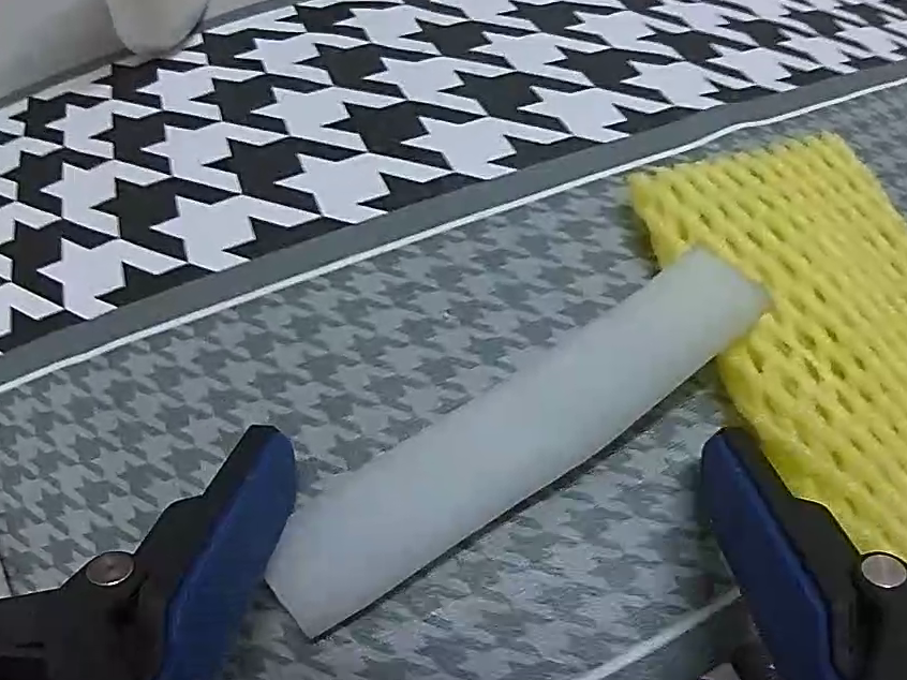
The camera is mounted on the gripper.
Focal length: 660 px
Question: Where along the depth axis is the white foam rod, counting from the camera?
Answer: 104mm, roughly.

Question: Would you mind estimating how wide the white foam rod is?
Answer: Approximately 20mm.

